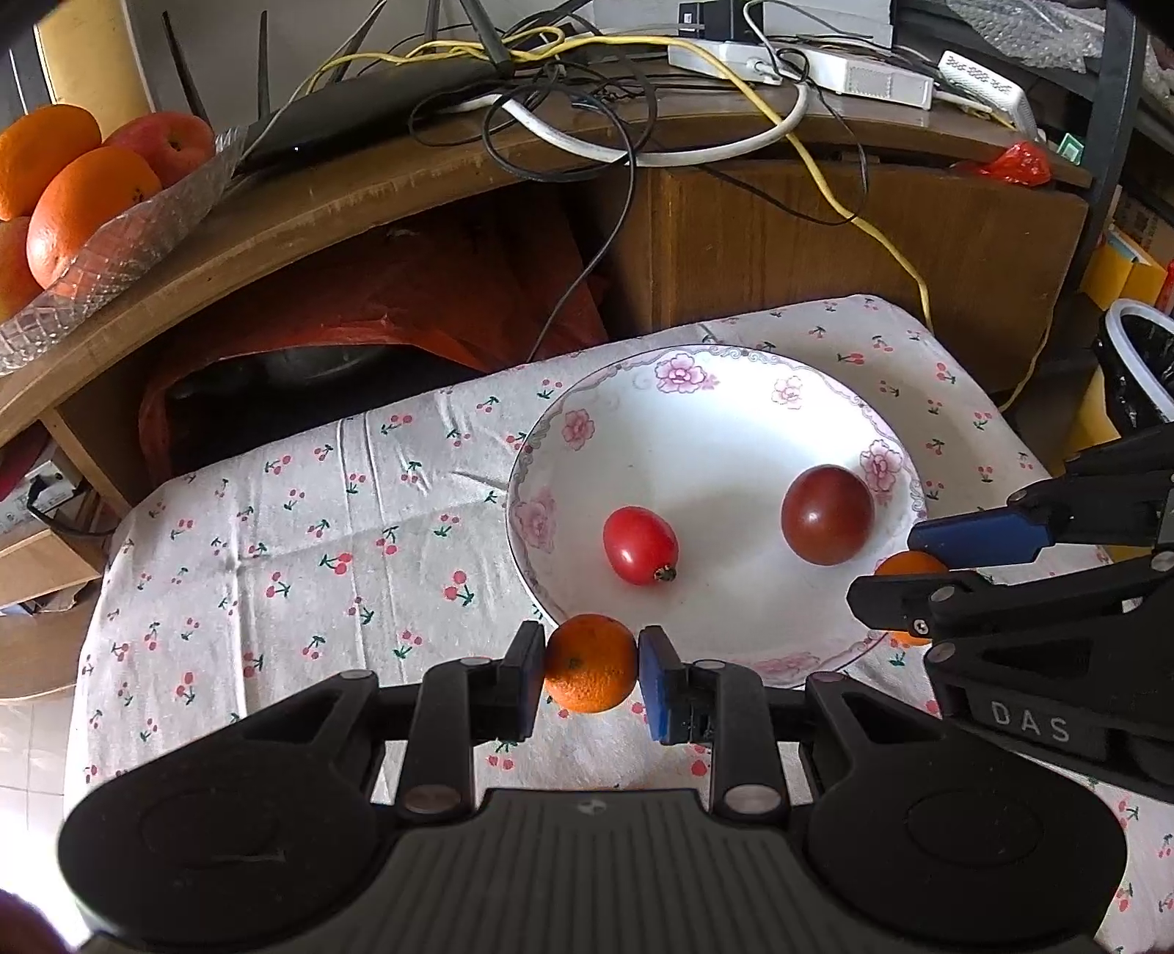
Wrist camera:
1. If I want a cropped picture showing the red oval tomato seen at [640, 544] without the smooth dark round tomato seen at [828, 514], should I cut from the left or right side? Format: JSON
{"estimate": "right"}
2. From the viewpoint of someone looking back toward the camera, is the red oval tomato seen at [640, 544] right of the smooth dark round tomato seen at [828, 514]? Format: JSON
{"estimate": "yes"}
